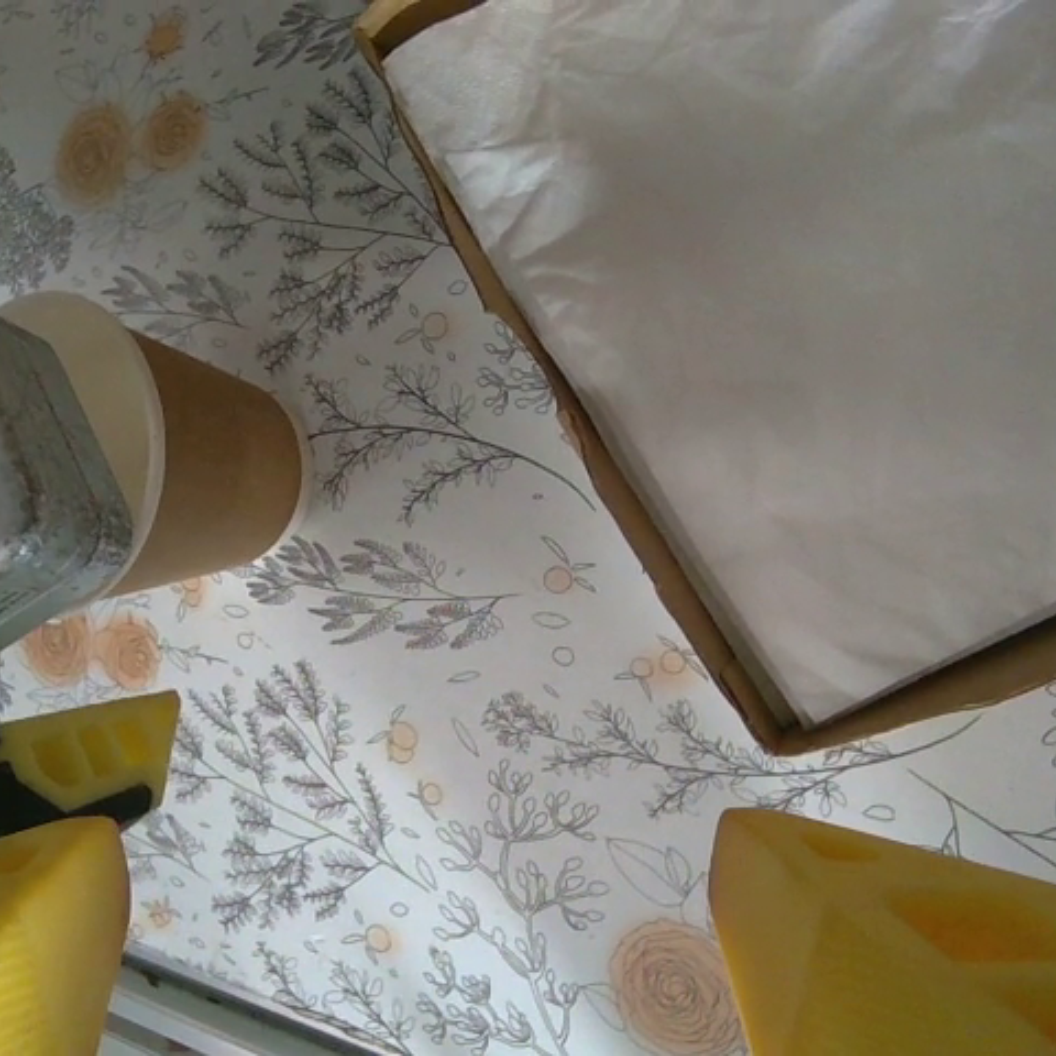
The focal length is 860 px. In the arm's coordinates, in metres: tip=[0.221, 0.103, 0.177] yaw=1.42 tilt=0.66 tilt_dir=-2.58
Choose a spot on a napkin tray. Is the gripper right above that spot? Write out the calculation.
Napkin tray: pixel (595, 441)
Spot straight below the gripper: (680, 672)
Offset right in the image ≈ -0.010 m
Offset up in the image ≈ 0.060 m
Image right, in the arm's axes = (cos(yaw), sin(yaw)) = (cos(1.42), sin(1.42)) = (0.150, 0.989)
Image up, in the arm's axes = (-sin(yaw), cos(yaw)) = (-0.989, 0.150)
Move = offset right * image right + offset up * image up = -0.010 * (0.150, 0.989) + 0.060 * (-0.989, 0.150) = (-0.061, -0.001) m
Goal = tip + move = (0.221, 0.103) + (-0.061, -0.001) = (0.160, 0.102) m
Length of the move = sqrt((-0.061)^2 + (-0.001)^2) = 0.061 m
Lined up (within 0.02 m)? 0.061 >= 0.02, so no
